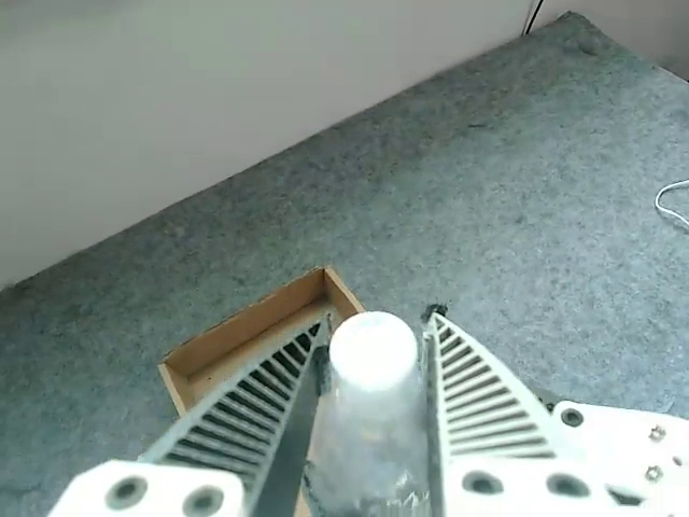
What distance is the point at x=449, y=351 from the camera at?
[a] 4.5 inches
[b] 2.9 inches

[a]

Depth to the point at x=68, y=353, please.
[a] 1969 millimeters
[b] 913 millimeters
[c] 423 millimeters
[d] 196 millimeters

[c]

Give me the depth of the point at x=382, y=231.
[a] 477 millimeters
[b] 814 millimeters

[a]

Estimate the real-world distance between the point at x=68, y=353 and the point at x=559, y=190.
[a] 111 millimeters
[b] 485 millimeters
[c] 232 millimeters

[b]

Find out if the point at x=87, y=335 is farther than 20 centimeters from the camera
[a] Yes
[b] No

[a]

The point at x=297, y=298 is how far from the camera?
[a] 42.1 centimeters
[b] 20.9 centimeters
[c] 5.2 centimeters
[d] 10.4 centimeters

[a]

